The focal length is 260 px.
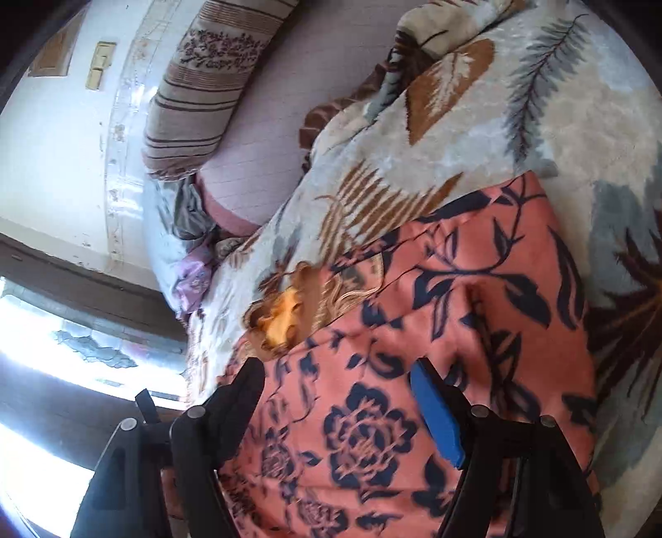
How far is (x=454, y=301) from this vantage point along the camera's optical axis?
0.119 meters

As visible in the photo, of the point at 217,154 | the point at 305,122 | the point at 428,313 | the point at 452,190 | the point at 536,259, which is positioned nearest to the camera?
the point at 536,259

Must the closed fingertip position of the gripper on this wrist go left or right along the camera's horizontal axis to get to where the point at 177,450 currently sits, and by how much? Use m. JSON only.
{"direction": "left", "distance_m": 0.048}

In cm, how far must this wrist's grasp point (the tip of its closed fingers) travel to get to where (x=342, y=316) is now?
6.1

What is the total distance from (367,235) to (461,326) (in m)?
0.126

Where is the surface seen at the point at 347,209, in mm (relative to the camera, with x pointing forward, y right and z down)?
(251, 13, -84)

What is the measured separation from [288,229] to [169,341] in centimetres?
113.2

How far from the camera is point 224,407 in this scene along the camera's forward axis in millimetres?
78

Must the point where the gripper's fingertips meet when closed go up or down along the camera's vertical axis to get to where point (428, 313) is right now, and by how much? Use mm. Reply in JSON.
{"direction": "up", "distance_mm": 25}

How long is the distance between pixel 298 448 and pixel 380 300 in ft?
0.473

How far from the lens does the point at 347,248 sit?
9.17 inches

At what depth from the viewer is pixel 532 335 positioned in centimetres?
8.6

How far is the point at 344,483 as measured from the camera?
137 millimetres

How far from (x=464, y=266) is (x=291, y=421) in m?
0.188

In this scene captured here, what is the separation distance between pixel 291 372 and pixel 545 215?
22.2cm

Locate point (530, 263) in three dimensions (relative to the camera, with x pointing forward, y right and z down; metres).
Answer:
(0.090, 0.088, -0.013)

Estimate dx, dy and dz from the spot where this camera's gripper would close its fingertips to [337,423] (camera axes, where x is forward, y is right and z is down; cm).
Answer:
(3.3, 0.0, 5.6)

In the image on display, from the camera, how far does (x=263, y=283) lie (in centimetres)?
38.7

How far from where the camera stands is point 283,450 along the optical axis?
0.660 feet

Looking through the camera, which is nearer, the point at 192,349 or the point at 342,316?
the point at 342,316

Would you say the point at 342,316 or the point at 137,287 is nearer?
the point at 342,316

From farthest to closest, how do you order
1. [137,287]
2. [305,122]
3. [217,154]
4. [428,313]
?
[137,287], [217,154], [305,122], [428,313]

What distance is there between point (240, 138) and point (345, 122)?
198mm

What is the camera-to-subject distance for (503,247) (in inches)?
3.98

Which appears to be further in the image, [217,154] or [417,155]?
[217,154]

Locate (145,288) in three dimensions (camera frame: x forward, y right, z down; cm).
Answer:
(107.6, -100.2, -1.6)

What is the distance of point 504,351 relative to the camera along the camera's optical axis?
0.310 feet
